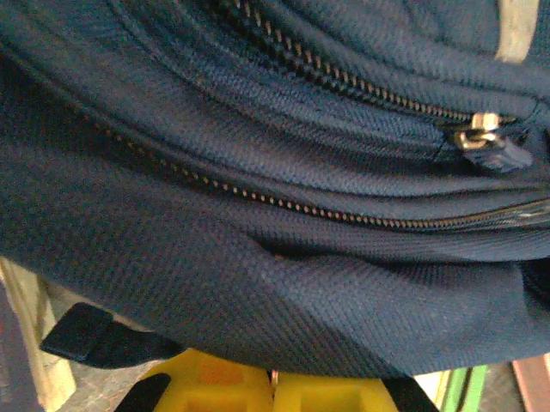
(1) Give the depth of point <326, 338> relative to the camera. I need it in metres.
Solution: About 0.060 metres.
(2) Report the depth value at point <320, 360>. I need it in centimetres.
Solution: About 6.1 centimetres.
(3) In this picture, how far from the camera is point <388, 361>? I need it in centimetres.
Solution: About 6.3 centimetres.
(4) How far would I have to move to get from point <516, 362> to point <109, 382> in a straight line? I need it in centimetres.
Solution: About 21.9 centimetres.
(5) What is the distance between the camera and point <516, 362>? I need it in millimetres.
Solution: About 194 millimetres.
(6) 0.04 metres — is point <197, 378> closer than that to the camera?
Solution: No.
